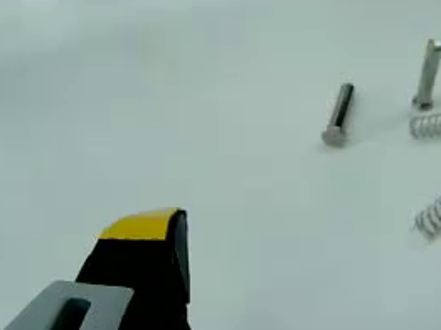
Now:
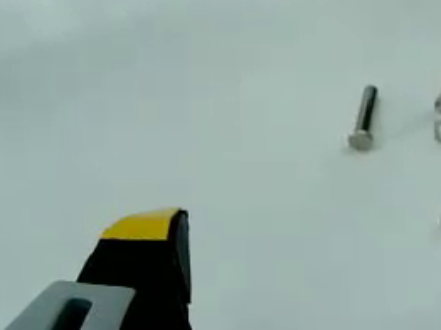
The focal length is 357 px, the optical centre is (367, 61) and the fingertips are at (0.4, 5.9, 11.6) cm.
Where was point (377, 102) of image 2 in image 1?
[353, 99]
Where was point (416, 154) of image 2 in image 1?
[392, 150]
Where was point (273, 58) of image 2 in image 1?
[255, 57]
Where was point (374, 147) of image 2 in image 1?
[349, 144]
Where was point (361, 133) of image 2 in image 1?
[334, 129]
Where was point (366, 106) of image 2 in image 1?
[341, 103]
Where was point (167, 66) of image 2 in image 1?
[155, 67]
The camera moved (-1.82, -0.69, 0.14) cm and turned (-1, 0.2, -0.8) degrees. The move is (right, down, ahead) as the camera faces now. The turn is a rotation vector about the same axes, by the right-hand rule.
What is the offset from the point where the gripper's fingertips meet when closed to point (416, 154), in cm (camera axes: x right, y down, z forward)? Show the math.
Match in image 1: (392, 150)
Lens distortion: small
With the camera's turn undone = (392, 150) rotated by (1, -0.2, 0.8) degrees = (389, 144)
Shift in x = 389 - 416 = -27 px
Pixels from centre = 389 - 367 = 22 px
Depth = (focal length * move right - pixels from centre * move ahead) / shift = (357 * (-1.82) - 22 * 0.14) / (-27) = (-649.74 - 3.08) / (-27) = -652.82 / (-27) = 24.2 cm
Right of the camera ~ 3.4 cm
Down from the camera ~ 6.5 cm
From the fingertips = (right, down, depth) - fingertips = (3.4, 6.5, 24.2) - (0.4, 5.9, 11.6) = (3.0, 0.6, 12.6) cm
Is that point where the fingertips would close? no
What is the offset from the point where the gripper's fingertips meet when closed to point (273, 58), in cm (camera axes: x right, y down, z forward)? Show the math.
Match in image 1: (255, 57)
Lens distortion: too large to triangulate
Estimated depth ~ 31.6 cm
Right of the camera ~ -8.5 cm
Down from the camera ~ -0.3 cm
From the fingertips = (right, down, depth) - fingertips = (-8.5, -0.3, 31.6) - (0.4, 5.9, 11.6) = (-8.9, -6.2, 20.0) cm
Is that point where the fingertips would close? no
